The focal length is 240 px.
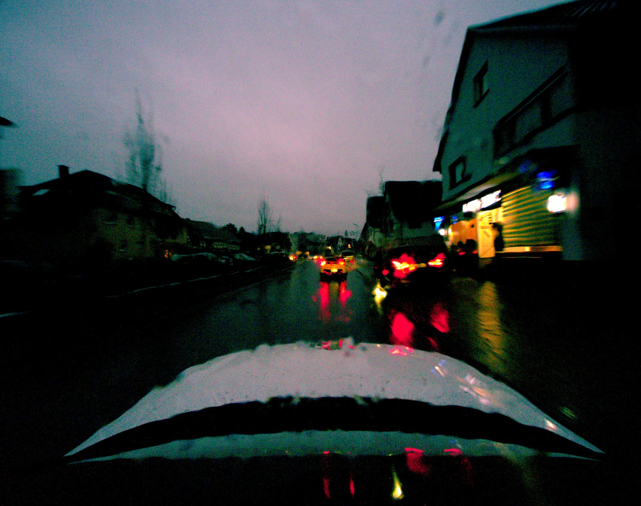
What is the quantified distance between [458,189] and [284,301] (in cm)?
1038

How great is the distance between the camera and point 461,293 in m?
7.80

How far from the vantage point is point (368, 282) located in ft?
40.6

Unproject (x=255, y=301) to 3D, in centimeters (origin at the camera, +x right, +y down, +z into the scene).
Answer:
(-230, 162, 794)

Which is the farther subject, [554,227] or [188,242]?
[188,242]

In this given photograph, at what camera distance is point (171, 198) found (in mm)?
15301

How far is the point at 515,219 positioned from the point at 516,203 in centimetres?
58

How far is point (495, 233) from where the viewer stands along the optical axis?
30.6 feet

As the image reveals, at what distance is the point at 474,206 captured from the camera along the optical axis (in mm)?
10462

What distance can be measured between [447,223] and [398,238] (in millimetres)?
12428

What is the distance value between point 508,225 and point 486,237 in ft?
5.79

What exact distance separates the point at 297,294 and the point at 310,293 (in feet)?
1.93

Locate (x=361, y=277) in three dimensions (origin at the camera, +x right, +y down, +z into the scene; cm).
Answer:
(234, 162, 1539)

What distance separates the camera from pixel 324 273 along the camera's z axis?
15.5 m

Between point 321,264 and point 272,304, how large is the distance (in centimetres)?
825

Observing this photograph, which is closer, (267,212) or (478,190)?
(478,190)

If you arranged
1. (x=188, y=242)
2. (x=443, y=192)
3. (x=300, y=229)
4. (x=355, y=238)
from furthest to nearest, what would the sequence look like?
1. (x=355, y=238)
2. (x=300, y=229)
3. (x=188, y=242)
4. (x=443, y=192)

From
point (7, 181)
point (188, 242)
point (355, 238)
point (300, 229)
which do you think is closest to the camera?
point (7, 181)

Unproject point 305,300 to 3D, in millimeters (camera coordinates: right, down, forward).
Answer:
(-645, 1572, 7816)

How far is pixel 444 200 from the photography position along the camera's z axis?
11.5 m

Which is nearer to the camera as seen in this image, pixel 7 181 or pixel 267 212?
pixel 7 181

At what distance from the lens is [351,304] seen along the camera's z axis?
719 cm

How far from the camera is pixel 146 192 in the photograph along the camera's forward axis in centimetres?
791
